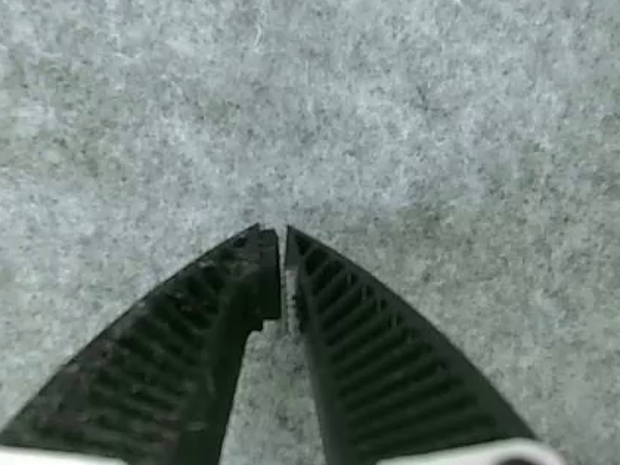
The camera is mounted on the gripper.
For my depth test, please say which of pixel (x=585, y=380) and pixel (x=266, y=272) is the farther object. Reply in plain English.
It would be pixel (x=585, y=380).
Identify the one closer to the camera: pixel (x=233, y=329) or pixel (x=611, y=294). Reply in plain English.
Pixel (x=233, y=329) is the nearer one.
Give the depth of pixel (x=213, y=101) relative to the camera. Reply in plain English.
It's roughly 5.2 inches from the lens.
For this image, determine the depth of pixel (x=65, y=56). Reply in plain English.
It's 5.0 inches away.
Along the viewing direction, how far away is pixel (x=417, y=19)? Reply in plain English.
The camera is 5.3 inches from pixel (x=417, y=19).
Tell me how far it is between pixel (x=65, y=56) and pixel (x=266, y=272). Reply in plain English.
approx 2.3 inches
